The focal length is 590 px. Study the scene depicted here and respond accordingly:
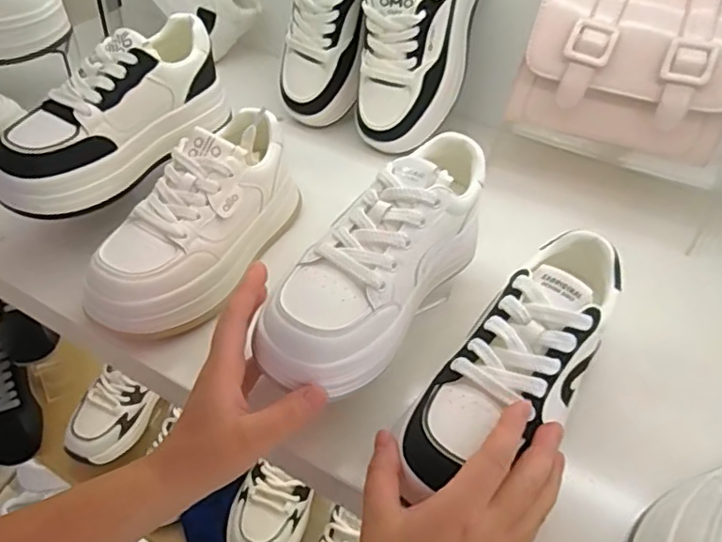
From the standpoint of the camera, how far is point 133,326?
1.447ft

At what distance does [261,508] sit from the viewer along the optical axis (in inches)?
26.76

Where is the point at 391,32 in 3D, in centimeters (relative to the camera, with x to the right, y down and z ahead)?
(2.8, -22.6, 56.4)

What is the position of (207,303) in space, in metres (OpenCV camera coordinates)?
(-0.126, 0.027, 0.471)

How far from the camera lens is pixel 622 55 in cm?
50.7

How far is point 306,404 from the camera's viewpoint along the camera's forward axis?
1.178ft

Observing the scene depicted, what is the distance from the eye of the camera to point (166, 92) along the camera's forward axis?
0.520 m

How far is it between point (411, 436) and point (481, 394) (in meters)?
0.053

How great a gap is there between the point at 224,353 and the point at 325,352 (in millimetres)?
65

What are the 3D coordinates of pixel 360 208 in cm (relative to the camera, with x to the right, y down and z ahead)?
(-0.1, -4.3, 40.4)

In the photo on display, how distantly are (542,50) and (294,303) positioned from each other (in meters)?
0.329

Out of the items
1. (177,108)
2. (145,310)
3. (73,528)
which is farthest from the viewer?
(177,108)

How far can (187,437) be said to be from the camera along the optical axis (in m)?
0.353

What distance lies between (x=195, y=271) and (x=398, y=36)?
0.981 ft

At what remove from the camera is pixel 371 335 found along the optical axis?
38.2 centimetres

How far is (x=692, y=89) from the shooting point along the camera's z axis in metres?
0.503

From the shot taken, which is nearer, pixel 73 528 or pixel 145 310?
pixel 73 528

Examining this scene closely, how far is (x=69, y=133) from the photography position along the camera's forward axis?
45.8 cm

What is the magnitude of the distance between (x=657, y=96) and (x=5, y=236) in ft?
1.959

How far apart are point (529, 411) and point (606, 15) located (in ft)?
1.122

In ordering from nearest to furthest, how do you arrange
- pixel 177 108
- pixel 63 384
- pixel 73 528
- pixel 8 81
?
pixel 73 528, pixel 177 108, pixel 8 81, pixel 63 384

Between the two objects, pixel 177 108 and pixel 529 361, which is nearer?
pixel 529 361

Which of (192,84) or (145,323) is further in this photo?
(192,84)
